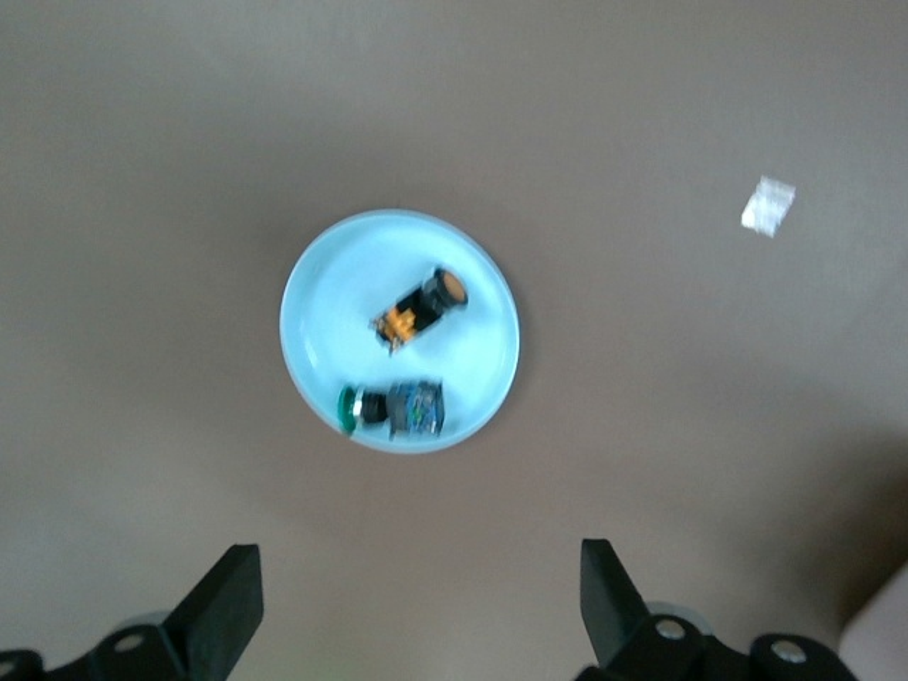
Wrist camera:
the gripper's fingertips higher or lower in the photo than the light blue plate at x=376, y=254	lower
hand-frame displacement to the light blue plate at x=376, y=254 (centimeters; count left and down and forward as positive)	(+5.2, -10.9, +26.2)
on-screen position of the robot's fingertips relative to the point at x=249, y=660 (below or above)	above
